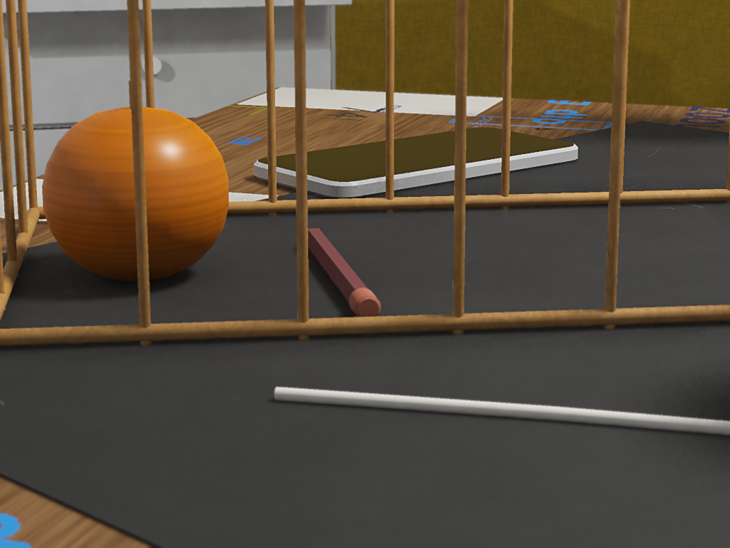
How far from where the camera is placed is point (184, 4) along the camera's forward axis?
2156mm

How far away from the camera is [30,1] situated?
211.0cm

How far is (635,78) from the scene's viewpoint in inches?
143.38

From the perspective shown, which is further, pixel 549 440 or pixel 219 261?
pixel 219 261

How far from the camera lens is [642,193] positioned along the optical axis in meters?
0.72

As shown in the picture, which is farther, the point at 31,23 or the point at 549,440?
the point at 31,23

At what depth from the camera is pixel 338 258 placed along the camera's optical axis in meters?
0.59

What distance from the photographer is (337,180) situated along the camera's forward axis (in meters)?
0.73

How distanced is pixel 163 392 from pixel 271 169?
0.23 meters

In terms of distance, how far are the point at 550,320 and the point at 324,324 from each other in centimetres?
7.4

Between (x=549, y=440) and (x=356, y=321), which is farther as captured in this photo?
(x=356, y=321)

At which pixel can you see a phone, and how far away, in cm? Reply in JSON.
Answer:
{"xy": [415, 162], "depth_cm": 77.3}

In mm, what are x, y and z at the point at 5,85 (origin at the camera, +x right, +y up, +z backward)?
(-129, 67, -585)

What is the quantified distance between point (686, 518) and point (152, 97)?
36.3 cm

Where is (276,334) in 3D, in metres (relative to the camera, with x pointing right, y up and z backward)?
(-0.028, -0.019, -0.524)

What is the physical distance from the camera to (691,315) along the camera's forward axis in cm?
53.7

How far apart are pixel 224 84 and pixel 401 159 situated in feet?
5.21

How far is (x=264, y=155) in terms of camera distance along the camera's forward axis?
0.84 meters
